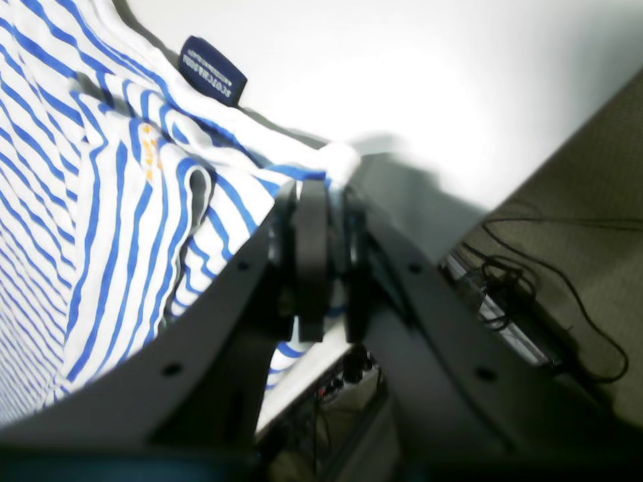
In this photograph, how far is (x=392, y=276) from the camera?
81mm

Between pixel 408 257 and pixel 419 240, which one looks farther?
pixel 419 240

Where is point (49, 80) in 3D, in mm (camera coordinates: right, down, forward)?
(-148, -87, 201)

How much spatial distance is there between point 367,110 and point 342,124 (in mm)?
10

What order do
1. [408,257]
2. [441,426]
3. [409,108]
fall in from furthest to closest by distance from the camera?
[409,108], [408,257], [441,426]

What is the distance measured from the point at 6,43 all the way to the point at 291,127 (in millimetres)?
206

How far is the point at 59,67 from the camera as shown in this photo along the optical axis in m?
0.198

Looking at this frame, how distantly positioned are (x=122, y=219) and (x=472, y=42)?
16.9 cm

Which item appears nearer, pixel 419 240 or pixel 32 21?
pixel 419 240

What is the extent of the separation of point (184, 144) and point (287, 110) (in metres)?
0.045

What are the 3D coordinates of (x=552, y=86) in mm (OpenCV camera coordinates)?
(63, -42, 98)

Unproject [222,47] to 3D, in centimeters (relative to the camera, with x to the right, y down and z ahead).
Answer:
(-4.0, -7.9, 15.1)

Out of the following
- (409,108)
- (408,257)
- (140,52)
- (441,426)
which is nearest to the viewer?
(441,426)

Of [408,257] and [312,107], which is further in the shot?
[312,107]

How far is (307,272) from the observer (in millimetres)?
87

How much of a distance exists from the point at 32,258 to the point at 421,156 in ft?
0.930

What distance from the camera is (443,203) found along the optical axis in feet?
0.395

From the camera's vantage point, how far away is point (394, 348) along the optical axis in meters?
0.078

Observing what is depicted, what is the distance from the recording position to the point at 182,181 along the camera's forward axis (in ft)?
0.487

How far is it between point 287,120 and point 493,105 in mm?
74

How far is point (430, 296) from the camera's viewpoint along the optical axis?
74 millimetres

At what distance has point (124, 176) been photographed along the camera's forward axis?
0.563ft

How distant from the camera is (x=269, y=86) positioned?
0.144 m
